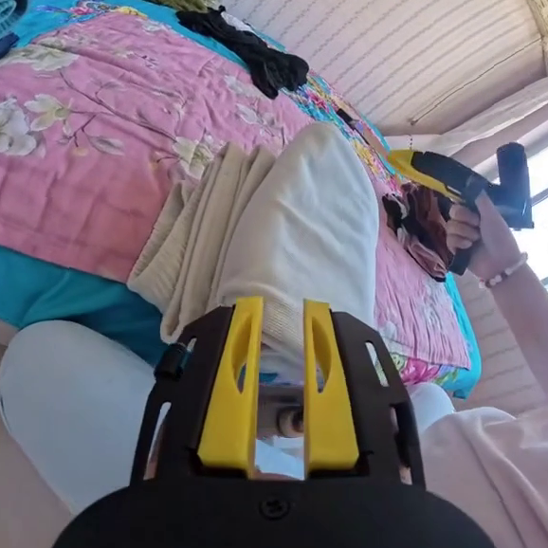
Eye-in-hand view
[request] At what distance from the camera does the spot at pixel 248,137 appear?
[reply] 508 mm
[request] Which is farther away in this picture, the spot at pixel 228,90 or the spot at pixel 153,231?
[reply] the spot at pixel 228,90
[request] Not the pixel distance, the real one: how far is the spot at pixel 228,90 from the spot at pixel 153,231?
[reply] 490 mm
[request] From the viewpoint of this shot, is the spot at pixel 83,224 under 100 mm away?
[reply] no
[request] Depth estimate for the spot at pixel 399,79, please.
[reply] 1548 mm
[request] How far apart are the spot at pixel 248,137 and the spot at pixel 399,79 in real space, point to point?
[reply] 1839 mm
